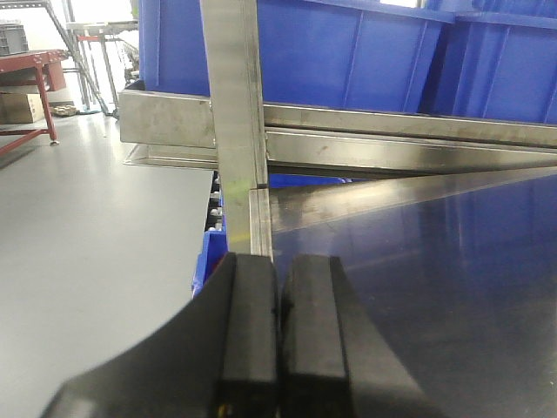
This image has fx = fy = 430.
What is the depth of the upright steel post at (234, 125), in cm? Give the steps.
Physical size: about 5.9 cm
Edge pixels: (214, 127), (262, 123)
Size in the image = sqrt((262 - 214)^2 + (127 - 123)^2) = 48 px
Distance from the camera = focal length * physical size / size in the image = 430 * 5.9 / 48 = 52.9 cm
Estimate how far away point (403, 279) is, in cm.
34.9
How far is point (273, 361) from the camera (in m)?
0.076
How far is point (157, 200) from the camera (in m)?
2.304
